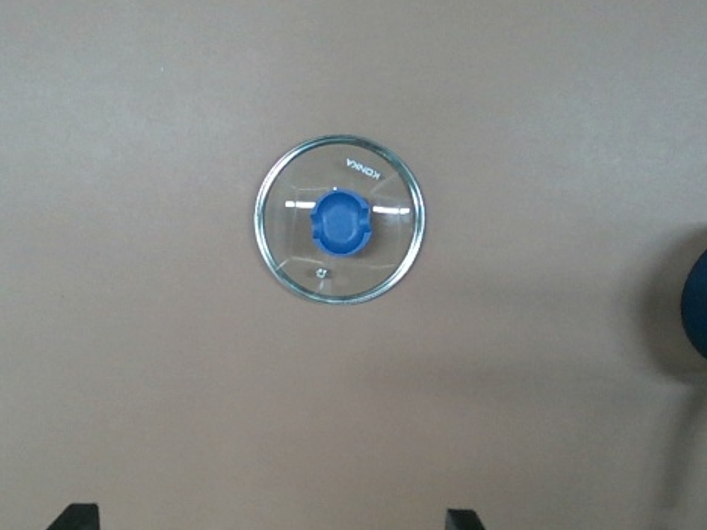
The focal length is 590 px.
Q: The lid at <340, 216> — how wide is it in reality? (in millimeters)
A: approx. 172 millimeters
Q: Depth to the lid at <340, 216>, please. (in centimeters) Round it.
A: approx. 55 centimeters
